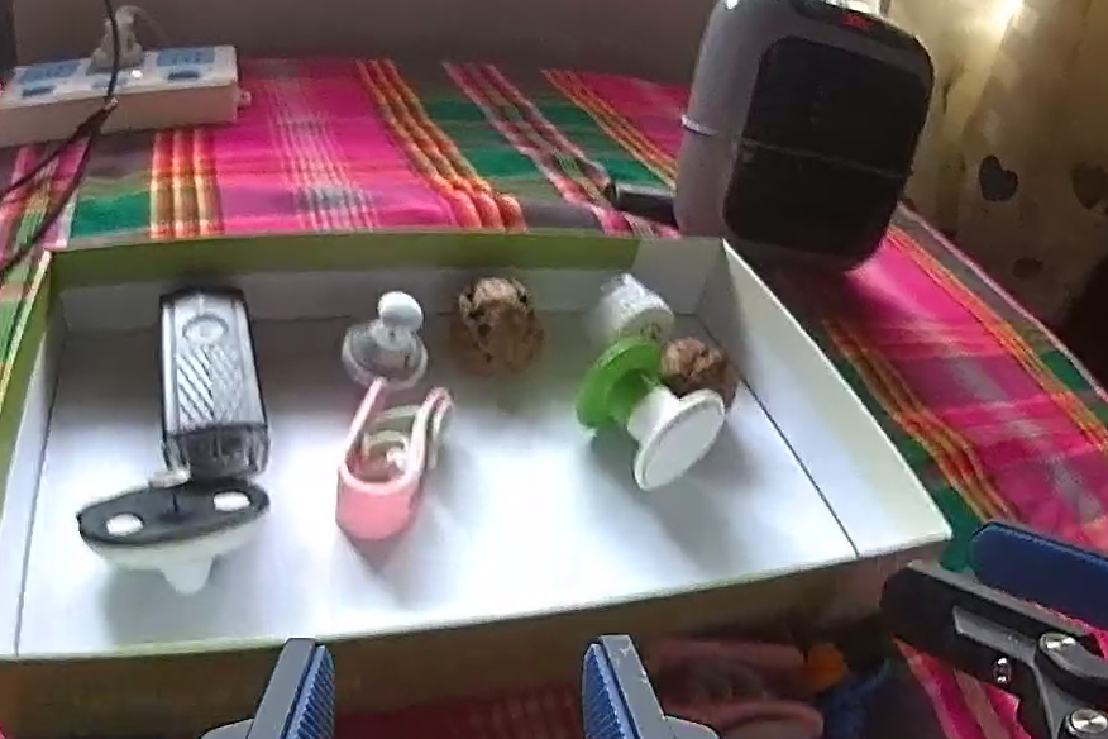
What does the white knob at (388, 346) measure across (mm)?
The white knob at (388, 346): about 23 mm.
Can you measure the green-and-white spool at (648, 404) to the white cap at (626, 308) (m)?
I'd say 0.049 m.
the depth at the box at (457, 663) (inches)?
I'd estimate 6.0 in.
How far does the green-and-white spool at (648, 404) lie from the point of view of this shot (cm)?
Maybe 21.4 cm.
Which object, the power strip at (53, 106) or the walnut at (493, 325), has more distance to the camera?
Probably the power strip.
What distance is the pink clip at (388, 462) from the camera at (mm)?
About 197 mm.
